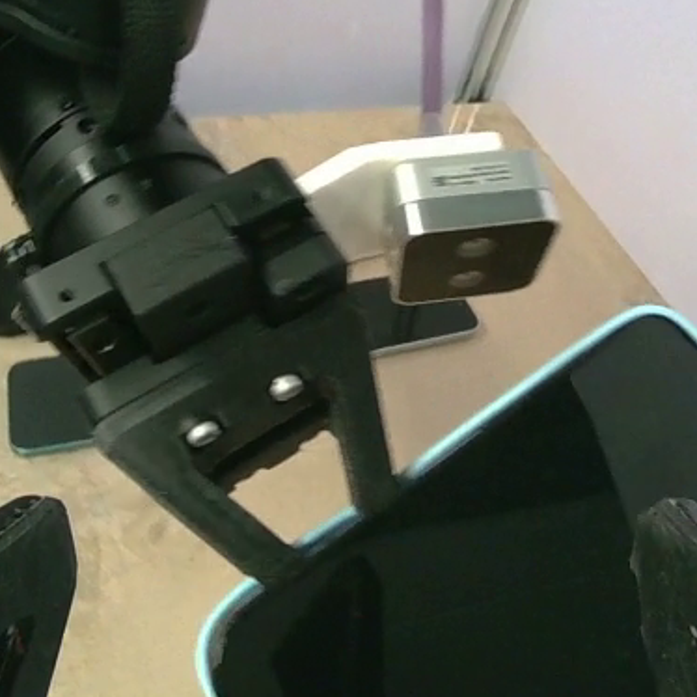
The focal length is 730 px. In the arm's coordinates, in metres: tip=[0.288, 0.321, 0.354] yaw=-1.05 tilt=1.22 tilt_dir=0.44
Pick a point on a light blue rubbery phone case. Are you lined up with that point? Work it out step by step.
Light blue rubbery phone case: at (217, 627)
Going straight down, the gripper lands at: (264, 694)
Gap right in the picture ≈ -0.011 m
Gap up in the picture ≈ 0.012 m
Picture right, in the arm's axes = (cos(yaw), sin(yaw)) = (cos(-1.05), sin(-1.05)) = (0.498, -0.867)
Picture up, in the arm's axes = (-sin(yaw), cos(yaw)) = (0.867, 0.498)
Move = gap right × picture right + gap up × picture up = -0.011 × (0.498, -0.867) + 0.012 × (0.867, 0.498) = (0.005, 0.016) m
Target = tip + move = (0.288, 0.321) + (0.005, 0.016) = (0.293, 0.337) m
Distance to move = √(0.005² + 0.016²) = 0.017 m
Lined up (within 0.02 m)? 0.017 < 0.02, so yes
